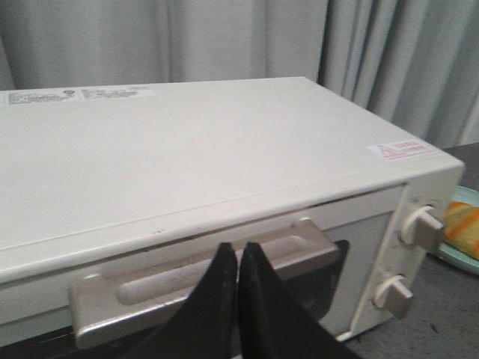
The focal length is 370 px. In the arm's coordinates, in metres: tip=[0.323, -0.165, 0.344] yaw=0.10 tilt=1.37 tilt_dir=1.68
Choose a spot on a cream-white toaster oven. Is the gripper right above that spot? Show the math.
Cream-white toaster oven: pixel (127, 181)
Spot straight below the gripper: (237, 330)
Error right in the image ≈ -0.060 m
Error up in the image ≈ 0.085 m
Image right, in the arm's axes = (cos(yaw), sin(yaw)) = (cos(0.10), sin(0.10)) = (0.995, 0.100)
Image up, in the arm's axes = (-sin(yaw), cos(yaw)) = (-0.100, 0.995)
Move = error right × image right + error up × image up = -0.060 × (0.995, 0.100) + 0.085 × (-0.100, 0.995) = (-0.068, 0.079) m
New position = tip + move = (0.323, -0.165) + (-0.068, 0.079) = (0.255, -0.086) m
Distance to move = √((-0.068)² + 0.079²) = 0.104 m
Lined up (within 0.02 m)? 0.104 ≥ 0.02, so no
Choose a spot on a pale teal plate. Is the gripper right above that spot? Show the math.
Pale teal plate: pixel (459, 259)
Spot straight below the gripper: (237, 330)
Error right in the image ≈ 0.276 m
Error up in the image ≈ 0.245 m
Image right, in the arm's axes = (cos(yaw), sin(yaw)) = (cos(0.10), sin(0.10)) = (0.995, 0.100)
Image up, in the arm's axes = (-sin(yaw), cos(yaw)) = (-0.100, 0.995)
Move = error right × image right + error up × image up = 0.276 × (0.995, 0.100) + 0.245 × (-0.100, 0.995) = (0.250, 0.271) m
New position = tip + move = (0.323, -0.165) + (0.250, 0.271) = (0.573, 0.106) m
Distance to move = √(0.250² + 0.271²) = 0.369 m
Lined up (within 0.02 m)? 0.369 ≥ 0.02, so no
